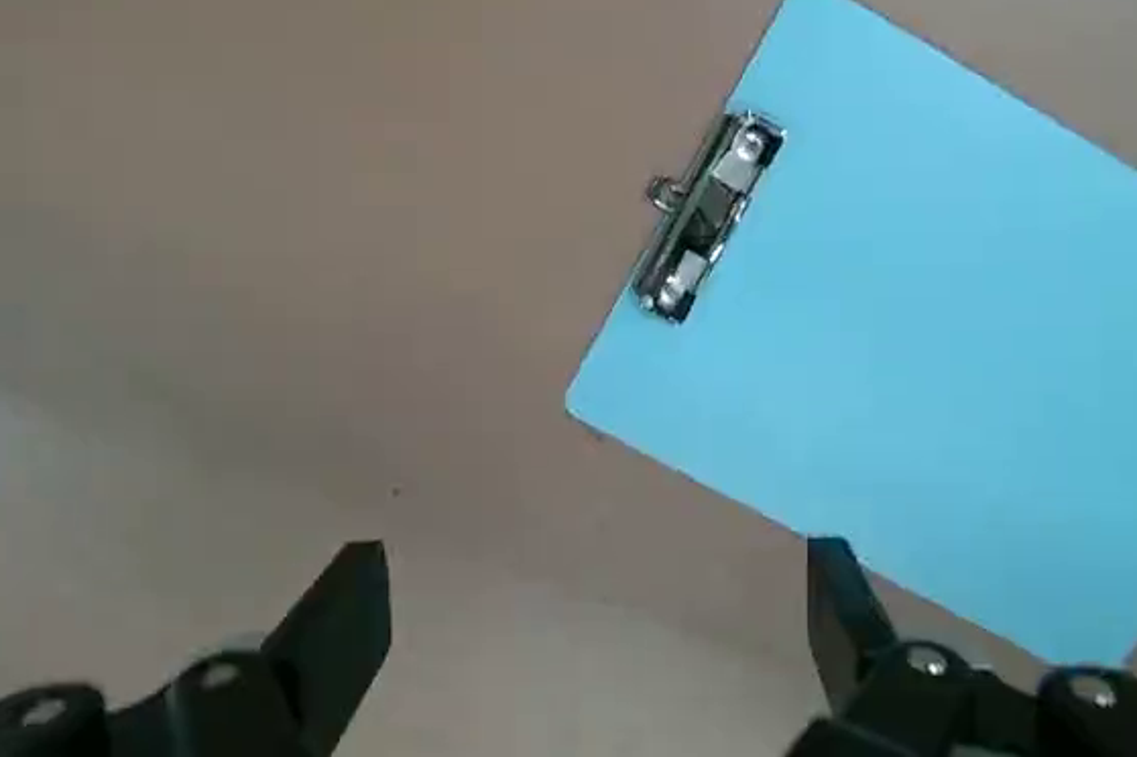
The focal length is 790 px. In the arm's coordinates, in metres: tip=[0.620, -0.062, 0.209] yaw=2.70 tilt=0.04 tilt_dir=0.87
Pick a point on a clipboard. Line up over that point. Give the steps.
Clipboard: at (952, 353)
Where the gripper would land: (634, 325)
Offset right in the picture ≈ 0.147 m
Offset up in the picture ≈ -0.014 m
Picture right, in the arm's axes = (cos(yaw), sin(yaw)) = (cos(2.70), sin(2.70)) = (-0.904, 0.427)
Picture up, in the arm's axes = (-sin(yaw), cos(yaw)) = (-0.427, -0.904)
Move = offset right × picture right + offset up × picture up = 0.147 × (-0.904, 0.427) + (-0.014) × (-0.427, -0.904) = (-0.127, 0.075) m
New position = tip + move = (0.620, -0.062) + (-0.127, 0.075) = (0.493, 0.013) m
Distance to move = √((-0.127)² + 0.075²) = 0.147 m
Lined up before moving (within 0.02 m)? 0.147 ≥ 0.02, so no
